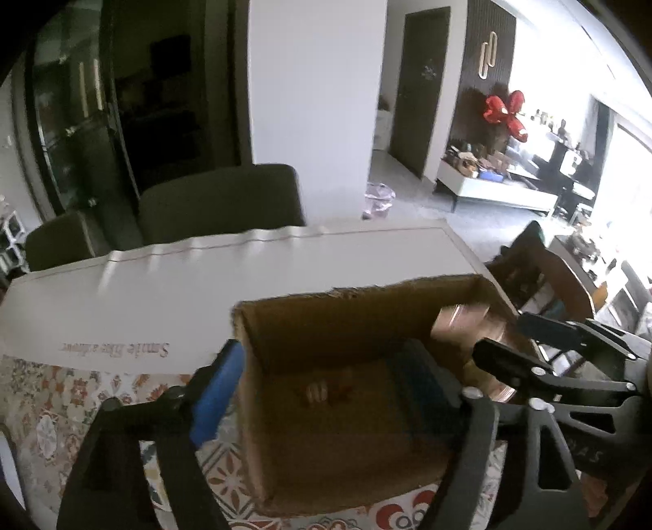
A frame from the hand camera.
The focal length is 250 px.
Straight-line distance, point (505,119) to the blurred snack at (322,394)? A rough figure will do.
About 269 cm.
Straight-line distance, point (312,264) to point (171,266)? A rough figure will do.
About 27 cm.
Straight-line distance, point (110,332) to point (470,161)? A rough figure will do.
About 243 cm.
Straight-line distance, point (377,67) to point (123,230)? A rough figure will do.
About 173 cm.
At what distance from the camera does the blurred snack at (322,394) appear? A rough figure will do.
About 26 cm.
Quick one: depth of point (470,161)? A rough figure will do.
About 173 cm.
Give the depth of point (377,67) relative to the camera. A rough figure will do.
About 83 cm.
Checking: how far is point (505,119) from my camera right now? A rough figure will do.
About 153 cm.
